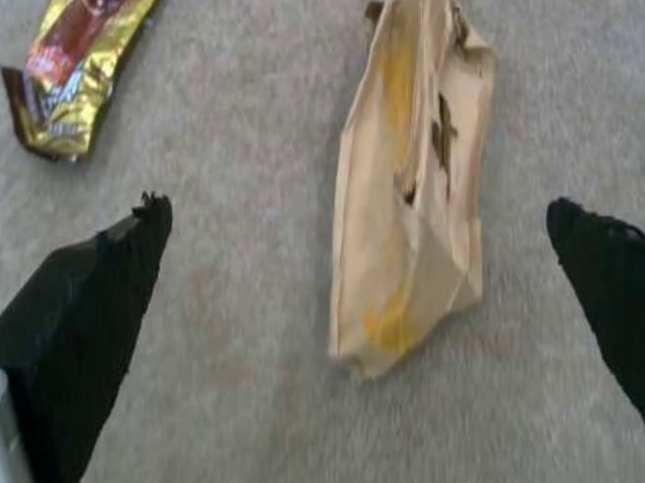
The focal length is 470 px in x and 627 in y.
Measured from the camera, the farther of pixel (256, 80) and pixel (359, 341) is pixel (256, 80).
Given pixel (239, 48) and pixel (243, 318), the farther one from the lens is pixel (239, 48).
In camera coordinates, pixel (194, 405) has a depth of 9.7 in.
The straight-line distance between pixel (194, 405) and pixel (359, 341) is 3.5 in.
Along the camera's viewing axis, pixel (298, 157) is 11.8 in out.
Pixel (204, 275) is at a depth of 10.7 in.
